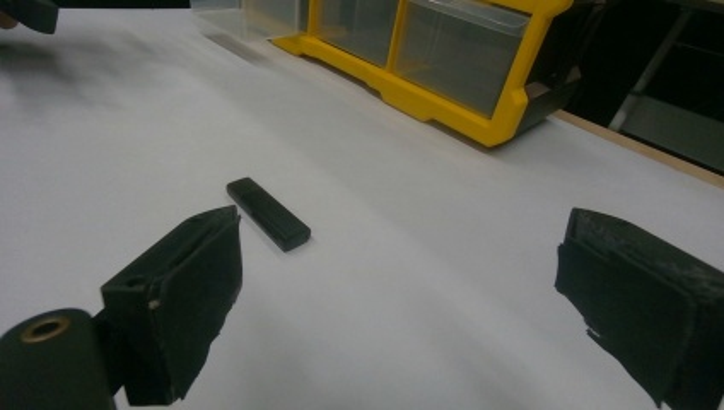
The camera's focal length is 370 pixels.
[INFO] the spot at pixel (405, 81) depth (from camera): 35.2 centimetres
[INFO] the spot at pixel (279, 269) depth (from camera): 18.6 centimetres
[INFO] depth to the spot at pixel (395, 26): 33.8 centimetres
